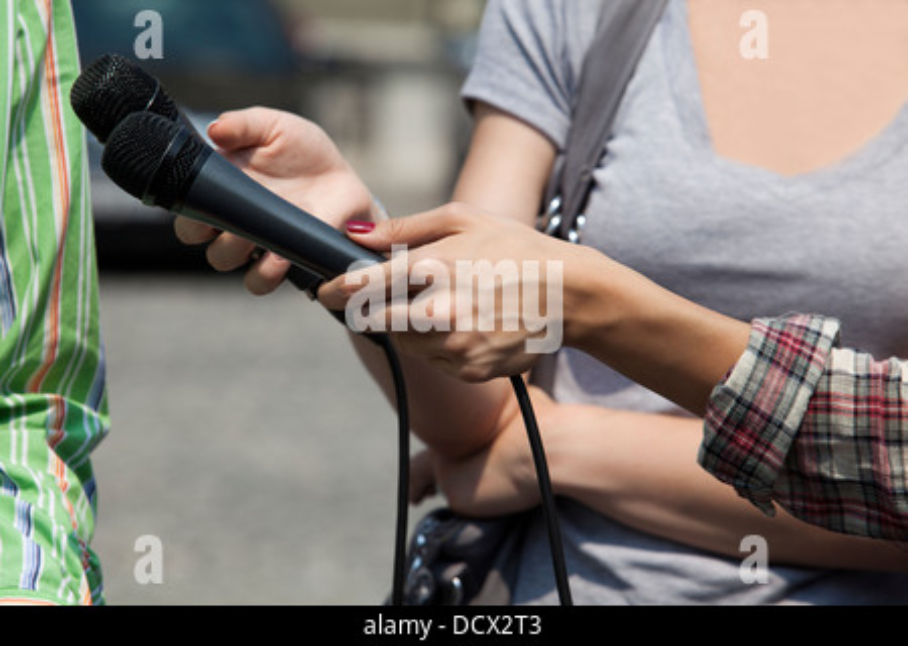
**Question:** Please, the length of the black microphone seen at <220, 194>?
**Answer:** approximately 0.17 m

